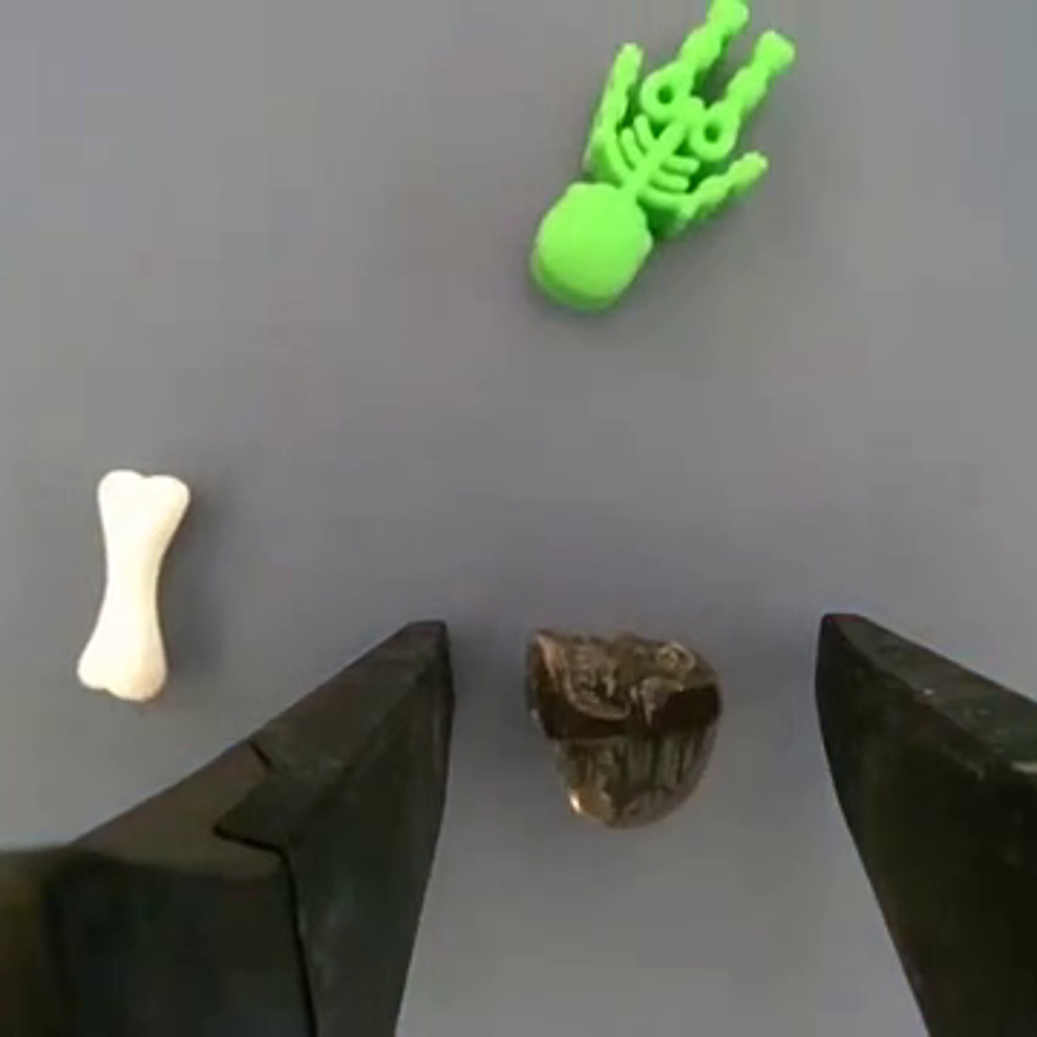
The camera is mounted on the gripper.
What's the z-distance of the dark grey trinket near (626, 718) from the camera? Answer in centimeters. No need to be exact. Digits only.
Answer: 10
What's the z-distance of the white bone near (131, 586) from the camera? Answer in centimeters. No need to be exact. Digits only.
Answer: 10
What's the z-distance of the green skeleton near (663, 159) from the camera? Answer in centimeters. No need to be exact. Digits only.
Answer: 10
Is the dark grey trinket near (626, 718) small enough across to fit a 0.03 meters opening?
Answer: yes
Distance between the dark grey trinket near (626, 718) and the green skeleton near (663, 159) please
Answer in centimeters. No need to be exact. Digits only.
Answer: 6
